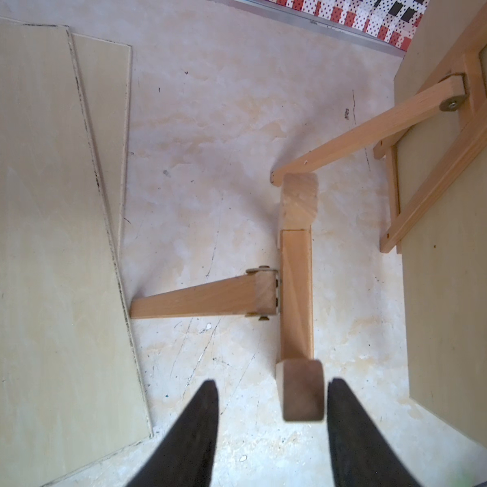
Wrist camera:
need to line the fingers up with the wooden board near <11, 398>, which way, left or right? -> I'd say left.
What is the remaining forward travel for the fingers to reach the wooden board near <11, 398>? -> I'd say 10.0 centimeters.
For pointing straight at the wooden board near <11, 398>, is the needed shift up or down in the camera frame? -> Move the hand down.
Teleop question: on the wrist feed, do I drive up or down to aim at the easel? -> Move the hand up.
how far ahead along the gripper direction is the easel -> About 19.6 centimeters.
